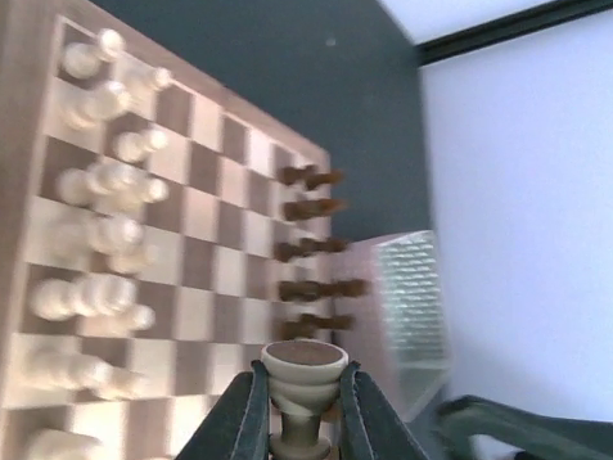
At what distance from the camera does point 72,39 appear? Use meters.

0.251 m or so.

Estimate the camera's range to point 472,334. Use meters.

0.773 m.

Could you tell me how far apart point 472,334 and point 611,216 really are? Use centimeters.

Around 25.9 cm.

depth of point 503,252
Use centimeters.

Close to 77.2 cm.

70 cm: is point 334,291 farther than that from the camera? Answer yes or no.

no

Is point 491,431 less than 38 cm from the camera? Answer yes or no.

yes

